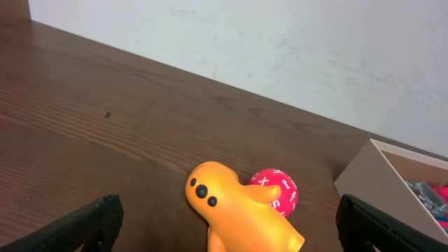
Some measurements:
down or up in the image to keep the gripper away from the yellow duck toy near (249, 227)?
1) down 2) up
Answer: 2)
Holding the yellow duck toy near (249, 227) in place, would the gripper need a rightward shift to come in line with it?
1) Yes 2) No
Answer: 1)
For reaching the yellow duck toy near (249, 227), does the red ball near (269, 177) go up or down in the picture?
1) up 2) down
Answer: 2)
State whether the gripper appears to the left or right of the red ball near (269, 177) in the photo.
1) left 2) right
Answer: 1)
